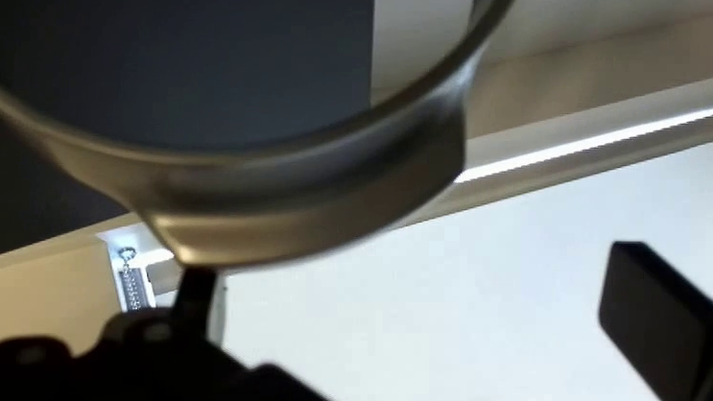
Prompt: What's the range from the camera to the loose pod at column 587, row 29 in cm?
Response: This image doesn't seem to have a loose pod in it.

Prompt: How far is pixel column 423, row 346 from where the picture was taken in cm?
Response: approximately 78.9 cm

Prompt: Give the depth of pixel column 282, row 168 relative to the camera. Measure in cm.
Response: approximately 13.8 cm

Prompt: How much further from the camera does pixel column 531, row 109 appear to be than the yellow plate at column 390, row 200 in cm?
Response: The camera can't see the yellow plate from here.

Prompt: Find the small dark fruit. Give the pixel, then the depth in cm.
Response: I don't see the small dark fruit anywhere in the frame.

